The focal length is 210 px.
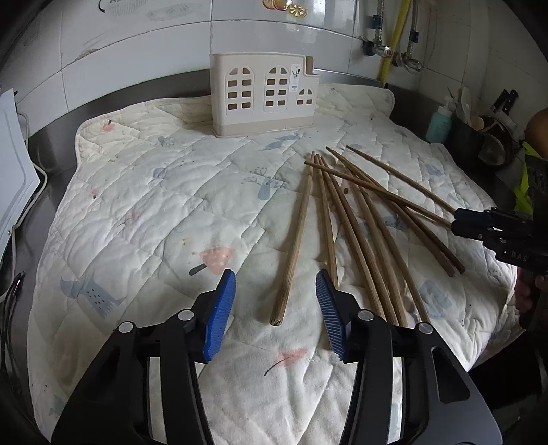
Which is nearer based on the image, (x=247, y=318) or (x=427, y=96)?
(x=247, y=318)

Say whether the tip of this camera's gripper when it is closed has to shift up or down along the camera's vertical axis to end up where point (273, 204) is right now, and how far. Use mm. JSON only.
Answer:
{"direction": "up", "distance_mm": 51}

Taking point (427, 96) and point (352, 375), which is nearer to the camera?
point (352, 375)

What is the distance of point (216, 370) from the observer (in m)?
0.101

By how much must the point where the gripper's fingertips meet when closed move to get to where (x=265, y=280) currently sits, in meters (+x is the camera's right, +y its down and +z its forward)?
(-0.008, 0.009, 0.020)

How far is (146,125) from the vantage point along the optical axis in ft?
1.027

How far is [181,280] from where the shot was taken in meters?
0.143

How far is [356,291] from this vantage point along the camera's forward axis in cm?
14.7

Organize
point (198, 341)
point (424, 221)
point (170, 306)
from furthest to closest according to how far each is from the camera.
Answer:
point (424, 221), point (170, 306), point (198, 341)

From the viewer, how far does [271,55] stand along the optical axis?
0.247 metres

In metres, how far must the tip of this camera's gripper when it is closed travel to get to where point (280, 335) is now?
0.040

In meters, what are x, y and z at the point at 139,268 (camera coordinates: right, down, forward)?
(-0.113, 0.039, 0.145)

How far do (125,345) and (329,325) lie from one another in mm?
86

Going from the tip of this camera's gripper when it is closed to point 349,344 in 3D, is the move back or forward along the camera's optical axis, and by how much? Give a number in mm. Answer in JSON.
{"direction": "back", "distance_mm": 66}

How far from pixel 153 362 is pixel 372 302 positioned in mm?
160

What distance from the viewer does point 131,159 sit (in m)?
0.269

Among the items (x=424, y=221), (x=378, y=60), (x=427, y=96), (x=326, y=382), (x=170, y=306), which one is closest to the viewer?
(x=326, y=382)

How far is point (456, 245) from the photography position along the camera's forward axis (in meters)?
0.182

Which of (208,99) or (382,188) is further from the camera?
(208,99)

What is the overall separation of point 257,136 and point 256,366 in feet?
1.045

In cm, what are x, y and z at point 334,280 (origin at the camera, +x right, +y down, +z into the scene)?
(4.3, 4.4, 14.9)

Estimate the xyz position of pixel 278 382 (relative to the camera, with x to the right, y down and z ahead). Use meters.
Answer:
(0.001, 0.096, 0.100)

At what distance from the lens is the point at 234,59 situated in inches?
9.18

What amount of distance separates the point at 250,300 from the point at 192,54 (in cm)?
42.7

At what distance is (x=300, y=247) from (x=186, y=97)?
1.160 ft

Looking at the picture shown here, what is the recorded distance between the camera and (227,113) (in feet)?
0.970

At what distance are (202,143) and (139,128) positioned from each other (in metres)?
0.154
